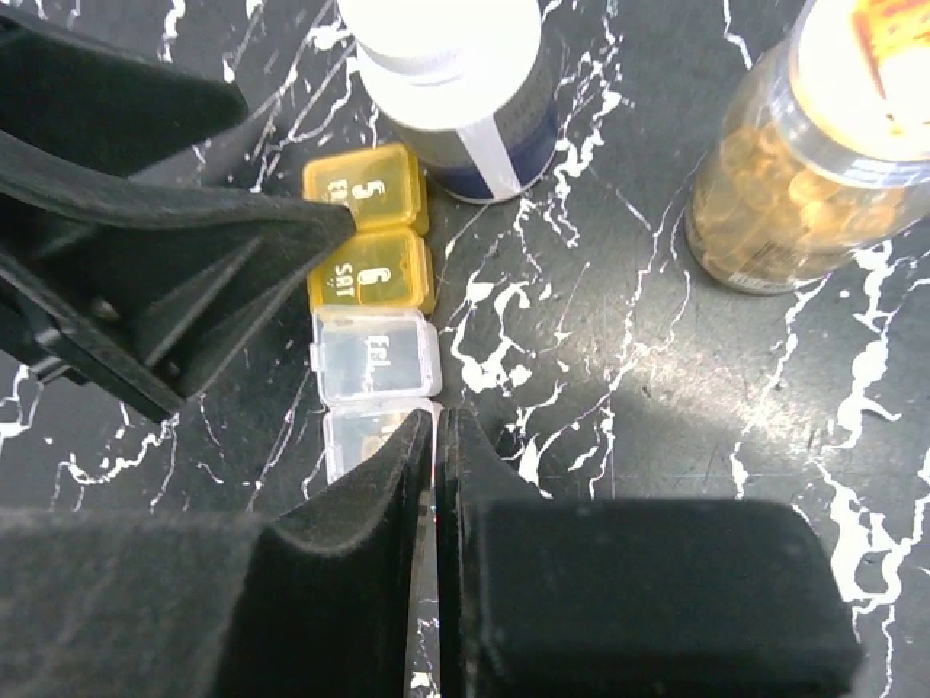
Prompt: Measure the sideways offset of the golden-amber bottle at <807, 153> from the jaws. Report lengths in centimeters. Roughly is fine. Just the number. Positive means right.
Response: 7

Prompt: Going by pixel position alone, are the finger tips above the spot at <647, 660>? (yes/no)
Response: yes

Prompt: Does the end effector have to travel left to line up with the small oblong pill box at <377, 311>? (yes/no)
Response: yes

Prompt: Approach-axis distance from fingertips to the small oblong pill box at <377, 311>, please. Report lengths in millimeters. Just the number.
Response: 50

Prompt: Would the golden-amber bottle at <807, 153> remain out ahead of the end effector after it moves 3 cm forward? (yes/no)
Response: no

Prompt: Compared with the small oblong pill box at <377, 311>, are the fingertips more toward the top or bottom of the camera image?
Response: bottom

